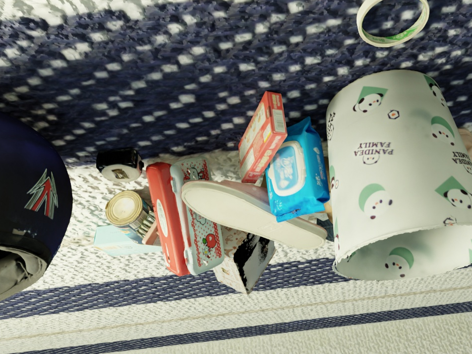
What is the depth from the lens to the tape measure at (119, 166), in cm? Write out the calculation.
Opposite edges: (96, 164), (144, 164)
True size across the line of sight ≈ 8.1 cm
Apparent size = 144 − 96 = 48 px
Focal length ≈ 450 px
Distance from the camera = focal length × true size / apparent size = 450 × 8.1 / 48 = 75.9 cm
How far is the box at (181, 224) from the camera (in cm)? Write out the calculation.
Opposite edges: (176, 162), (199, 274)
True size across the line of sight ≈ 20.2 cm
Apparent size = √((199 − 176)² + (274 − 162)²) = 114 px
Distance from the camera = focal length × true size / apparent size = 450 × 20.2 / 114 = 79.7 cm
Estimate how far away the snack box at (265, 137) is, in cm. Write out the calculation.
Opposite edges: (282, 101), (241, 181)
True size across the line of sight ≈ 14.0 cm
Apparent size = √((282 − 241)² + (181 − 101)²) = 90 px
Distance from the camera = focal length × true size / apparent size = 450 × 14.0 / 90 = 70.0 cm
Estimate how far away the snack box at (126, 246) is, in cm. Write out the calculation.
Opposite edges: (97, 226), (155, 251)
True size across the line of sight ≈ 14.4 cm
Apparent size = √((155 − 97)² + (251 − 226)²) = 63 px
Distance from the camera = focal length × true size / apparent size = 450 × 14.4 / 63 = 102.9 cm
